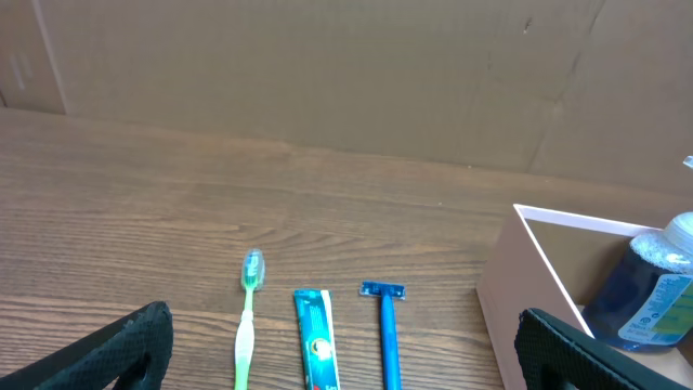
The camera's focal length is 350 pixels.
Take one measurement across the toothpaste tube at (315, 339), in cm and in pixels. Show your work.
Actual size ≈ 2.4 cm
Edge pixels: (301, 341), (333, 338)
Size in pixels = sqrt((333 - 301)^2 + (341 - 338)^2) = 32 px
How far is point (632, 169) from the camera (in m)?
0.648
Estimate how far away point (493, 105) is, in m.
0.580
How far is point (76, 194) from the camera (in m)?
0.400
